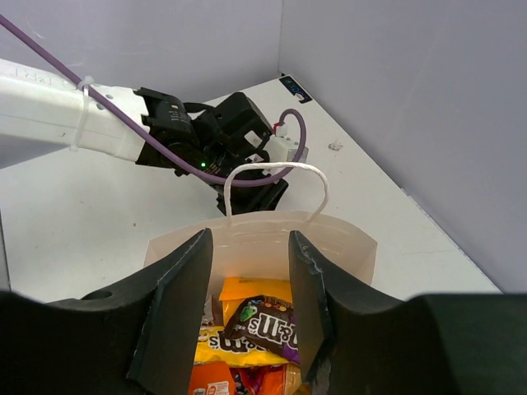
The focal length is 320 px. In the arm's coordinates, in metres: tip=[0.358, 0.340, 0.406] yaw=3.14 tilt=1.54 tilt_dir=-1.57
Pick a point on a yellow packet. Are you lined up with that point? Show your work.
Yellow packet: at (239, 353)
Where the gripper would land if it went straight down: (247, 349)
Offset right in the image ~ -0.008 m
Offset up in the image ~ -0.004 m
Image right, in the arm's axes = (cos(yaw), sin(yaw)) = (cos(3.14), sin(3.14)) = (-1.000, 0.002)
Image up, in the arm's axes = (-sin(yaw), cos(yaw)) = (-0.002, -1.000)
Move = offset right * image right + offset up * image up = -0.008 * (-1.000, 0.002) + (-0.004) * (-0.002, -1.000) = (0.008, 0.004) m
Goal = tip + move = (0.358, 0.340) + (0.008, 0.004) = (0.366, 0.344) m
Length of the move = sqrt(0.008**2 + 0.004**2) = 0.009 m
Lined up (within 0.02 m)? 0.009 < 0.02, so yes
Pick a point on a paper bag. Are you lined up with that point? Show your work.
Paper bag: at (251, 240)
Where the gripper would land if it went straight down: (247, 349)
Offset right in the image ~ 0.000 m
Offset up in the image ~ 0.085 m
Image right, in the arm's axes = (cos(yaw), sin(yaw)) = (cos(3.14), sin(3.14)) = (-1.000, 0.002)
Image up, in the arm's axes = (-sin(yaw), cos(yaw)) = (-0.002, -1.000)
Move = offset right * image right + offset up * image up = 0.000 * (-1.000, 0.002) + 0.085 * (-0.002, -1.000) = (0.000, -0.085) m
Goal = tip + move = (0.358, 0.340) + (0.000, -0.085) = (0.358, 0.255) m
Length of the move = sqrt(0.000**2 + (-0.085)**2) = 0.085 m
Lined up (within 0.02 m)? 0.085 >= 0.02, so no
